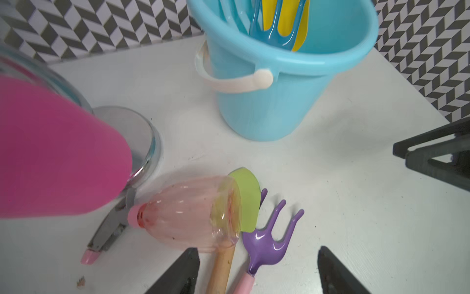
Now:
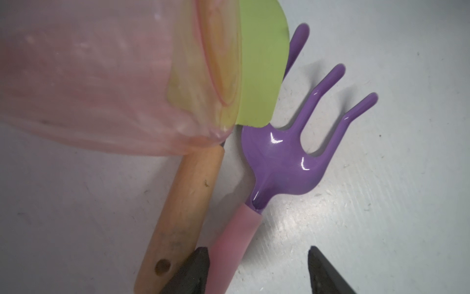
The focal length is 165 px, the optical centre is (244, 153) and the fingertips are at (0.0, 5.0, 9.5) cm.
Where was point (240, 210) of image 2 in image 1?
[243, 276]
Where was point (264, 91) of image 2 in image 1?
[250, 216]
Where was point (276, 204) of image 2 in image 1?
[262, 270]
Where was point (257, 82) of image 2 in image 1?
[247, 213]
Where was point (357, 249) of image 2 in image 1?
out of view
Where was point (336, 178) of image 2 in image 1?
[294, 253]
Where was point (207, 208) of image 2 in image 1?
[228, 273]
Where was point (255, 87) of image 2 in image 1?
[246, 215]
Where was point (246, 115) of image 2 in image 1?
[244, 226]
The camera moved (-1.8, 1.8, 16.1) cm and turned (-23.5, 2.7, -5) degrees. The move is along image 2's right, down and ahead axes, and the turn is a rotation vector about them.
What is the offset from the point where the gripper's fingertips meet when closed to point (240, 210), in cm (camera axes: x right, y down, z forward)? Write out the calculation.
In image 1: (243, 276)
Lens distortion: small, but non-square pixels can throw off triangulation
Depth ~ 11.2 cm
Right of the camera ~ -0.3 cm
Down from the camera ~ 3.6 cm
Offset = (right, down, depth) - fingertips = (-0.3, 3.6, 11.2) - (0.0, 5.0, 9.5) = (-0.3, -1.4, 1.7) cm
If I closed now, would that point be between the fingertips? no
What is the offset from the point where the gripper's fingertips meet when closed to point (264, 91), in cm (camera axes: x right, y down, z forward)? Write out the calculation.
In image 1: (250, 216)
Lens distortion: small, but non-square pixels can throw off triangulation
Depth ~ 10.3 cm
Right of the camera ~ 1.3 cm
Down from the camera ~ -3.6 cm
Offset = (right, down, depth) - fingertips = (1.3, -3.6, 10.3) - (0.0, 5.0, 9.5) = (1.3, -8.6, 0.8) cm
If I closed now, would that point be between the fingertips? no
